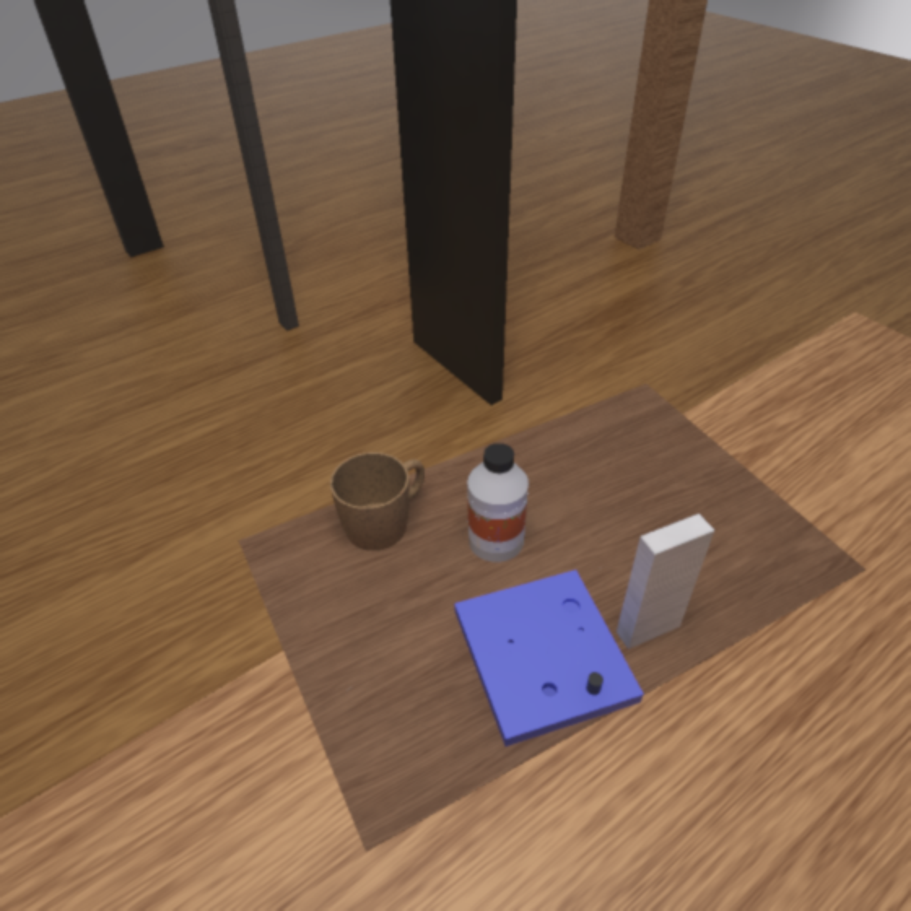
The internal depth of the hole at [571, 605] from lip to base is 0.6 cm.
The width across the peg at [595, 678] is 1.3 cm.
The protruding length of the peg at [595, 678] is 1.7 cm.
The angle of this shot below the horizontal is 44°.
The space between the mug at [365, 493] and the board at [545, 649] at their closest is 10.6 cm.
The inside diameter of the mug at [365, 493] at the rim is 7.8 cm.
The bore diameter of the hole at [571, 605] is 1.7 cm.
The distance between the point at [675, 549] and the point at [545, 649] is 16.2 cm.
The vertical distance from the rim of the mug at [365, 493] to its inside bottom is 7.3 cm.
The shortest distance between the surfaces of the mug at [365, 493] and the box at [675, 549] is 24.1 cm.
